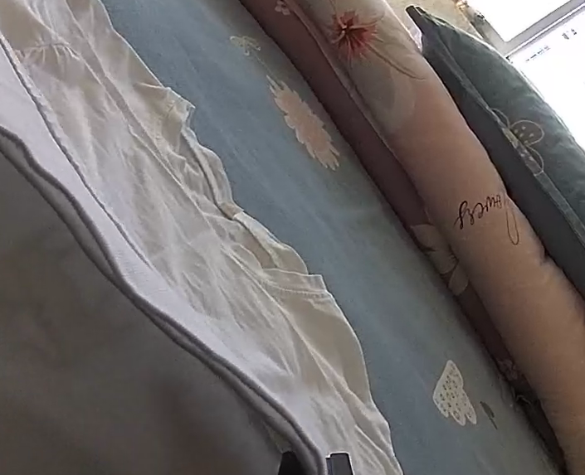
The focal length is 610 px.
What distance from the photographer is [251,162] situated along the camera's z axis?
557mm

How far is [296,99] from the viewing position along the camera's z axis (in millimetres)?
824

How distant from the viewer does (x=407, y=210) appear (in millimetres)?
923

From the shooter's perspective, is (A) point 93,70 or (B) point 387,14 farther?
(B) point 387,14

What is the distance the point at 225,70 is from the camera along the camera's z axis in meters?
0.650

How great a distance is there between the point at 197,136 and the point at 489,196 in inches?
20.39

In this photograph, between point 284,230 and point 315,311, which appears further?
point 284,230

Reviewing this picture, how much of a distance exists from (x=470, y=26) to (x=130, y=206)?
239.2cm

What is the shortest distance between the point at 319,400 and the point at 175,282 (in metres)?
0.117

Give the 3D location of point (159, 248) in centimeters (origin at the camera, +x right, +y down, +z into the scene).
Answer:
(-7.4, 0.5, 34.0)

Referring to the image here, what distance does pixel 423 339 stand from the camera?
64.6cm

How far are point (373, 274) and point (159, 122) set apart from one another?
294 mm

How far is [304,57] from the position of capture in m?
0.964

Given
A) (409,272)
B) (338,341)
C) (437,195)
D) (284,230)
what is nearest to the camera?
(338,341)

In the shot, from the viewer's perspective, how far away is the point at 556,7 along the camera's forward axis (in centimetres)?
235.8

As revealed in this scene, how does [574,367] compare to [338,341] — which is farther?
[574,367]

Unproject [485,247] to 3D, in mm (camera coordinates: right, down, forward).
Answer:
(274, 10, 856)

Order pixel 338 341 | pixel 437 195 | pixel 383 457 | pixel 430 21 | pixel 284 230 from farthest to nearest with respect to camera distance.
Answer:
pixel 430 21, pixel 437 195, pixel 284 230, pixel 338 341, pixel 383 457

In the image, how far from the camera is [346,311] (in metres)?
0.520

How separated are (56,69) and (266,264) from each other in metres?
0.200

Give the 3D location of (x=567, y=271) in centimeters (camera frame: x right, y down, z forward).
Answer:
(43.6, 4.5, 91.8)

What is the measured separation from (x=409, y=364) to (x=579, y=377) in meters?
0.415

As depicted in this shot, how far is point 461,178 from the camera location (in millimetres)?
869
